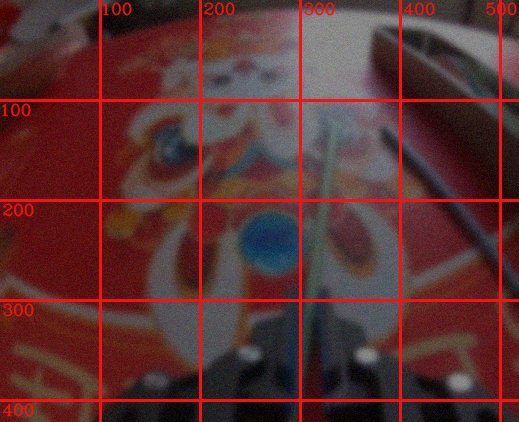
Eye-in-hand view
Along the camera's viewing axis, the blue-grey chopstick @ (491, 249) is 129 mm out.
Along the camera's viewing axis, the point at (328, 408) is 65 mm out.
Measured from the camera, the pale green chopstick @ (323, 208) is 163 mm away.
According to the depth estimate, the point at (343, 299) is 129 mm from the camera.
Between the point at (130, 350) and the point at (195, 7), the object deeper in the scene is the point at (195, 7).
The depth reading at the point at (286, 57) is 312 mm.
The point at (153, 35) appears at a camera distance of 437 mm.
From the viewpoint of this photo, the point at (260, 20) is 432 mm away.
